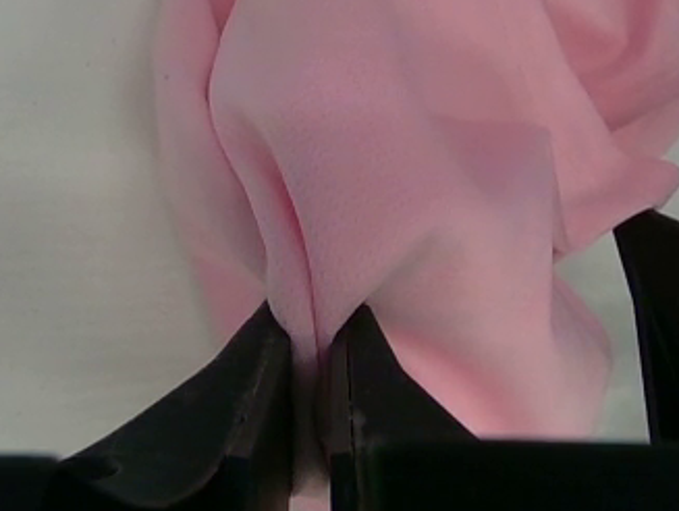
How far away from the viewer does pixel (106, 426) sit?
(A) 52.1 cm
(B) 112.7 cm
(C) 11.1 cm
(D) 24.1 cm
D
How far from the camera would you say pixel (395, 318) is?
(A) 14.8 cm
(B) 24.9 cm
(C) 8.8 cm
A
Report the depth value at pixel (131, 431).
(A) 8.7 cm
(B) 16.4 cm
A
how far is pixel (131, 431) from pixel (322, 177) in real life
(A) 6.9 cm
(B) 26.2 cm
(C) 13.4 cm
A
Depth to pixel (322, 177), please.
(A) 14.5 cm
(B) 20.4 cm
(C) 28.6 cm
A
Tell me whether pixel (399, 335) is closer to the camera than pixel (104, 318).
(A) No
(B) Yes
B
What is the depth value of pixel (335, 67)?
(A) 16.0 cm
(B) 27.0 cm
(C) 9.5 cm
A
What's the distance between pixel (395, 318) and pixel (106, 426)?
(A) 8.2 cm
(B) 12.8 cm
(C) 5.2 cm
B
